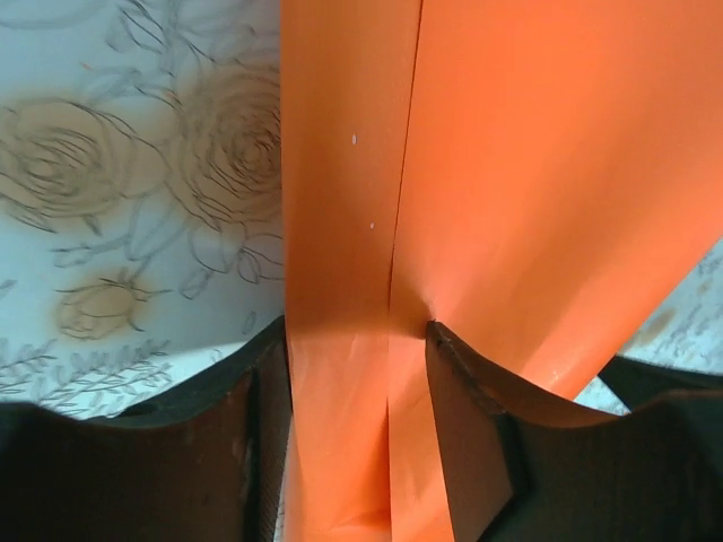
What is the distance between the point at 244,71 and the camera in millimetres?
103

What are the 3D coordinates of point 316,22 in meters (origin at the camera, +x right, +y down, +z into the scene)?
(-0.009, -0.057, 0.100)

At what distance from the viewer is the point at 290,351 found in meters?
0.137

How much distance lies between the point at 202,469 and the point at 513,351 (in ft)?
0.505

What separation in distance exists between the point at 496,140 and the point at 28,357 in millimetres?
143

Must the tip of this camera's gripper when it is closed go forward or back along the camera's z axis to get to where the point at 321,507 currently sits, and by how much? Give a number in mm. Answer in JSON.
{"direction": "forward", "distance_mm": 34}

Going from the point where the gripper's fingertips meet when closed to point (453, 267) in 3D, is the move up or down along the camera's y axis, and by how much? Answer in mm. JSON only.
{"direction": "up", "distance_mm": 20}

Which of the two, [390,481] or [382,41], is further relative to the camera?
[390,481]

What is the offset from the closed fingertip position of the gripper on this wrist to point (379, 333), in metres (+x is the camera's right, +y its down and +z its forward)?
(0.006, 0.002, 0.000)

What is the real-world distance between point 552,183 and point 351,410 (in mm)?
108

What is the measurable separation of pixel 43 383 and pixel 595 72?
188 millimetres

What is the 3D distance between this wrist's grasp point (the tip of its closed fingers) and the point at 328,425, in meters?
0.041

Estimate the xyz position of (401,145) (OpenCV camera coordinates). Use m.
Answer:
(0.012, -0.035, 0.122)

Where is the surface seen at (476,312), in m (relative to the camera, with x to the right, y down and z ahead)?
(0.045, 0.015, 0.166)

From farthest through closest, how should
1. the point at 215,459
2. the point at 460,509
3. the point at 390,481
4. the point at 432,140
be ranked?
the point at 390,481, the point at 432,140, the point at 460,509, the point at 215,459

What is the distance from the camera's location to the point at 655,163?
17.3cm

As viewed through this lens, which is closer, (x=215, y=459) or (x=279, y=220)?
(x=215, y=459)

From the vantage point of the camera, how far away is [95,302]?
11.4cm

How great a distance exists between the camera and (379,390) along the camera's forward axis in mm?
162

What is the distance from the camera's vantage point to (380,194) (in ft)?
0.414

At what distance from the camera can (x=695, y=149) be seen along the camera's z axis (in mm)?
179

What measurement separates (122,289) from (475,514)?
3.90 inches

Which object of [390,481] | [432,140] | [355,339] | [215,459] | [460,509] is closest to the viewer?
[215,459]

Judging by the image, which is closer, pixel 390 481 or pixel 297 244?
pixel 297 244

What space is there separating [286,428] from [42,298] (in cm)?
7.1

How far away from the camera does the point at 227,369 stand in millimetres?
97

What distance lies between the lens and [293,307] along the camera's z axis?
0.134m
